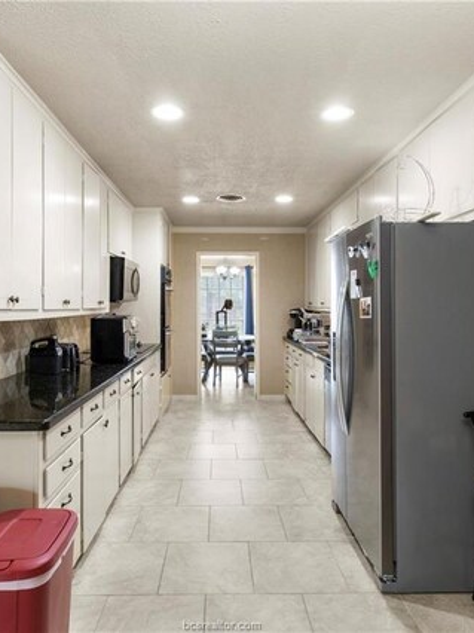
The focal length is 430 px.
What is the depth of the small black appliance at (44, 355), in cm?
300.6
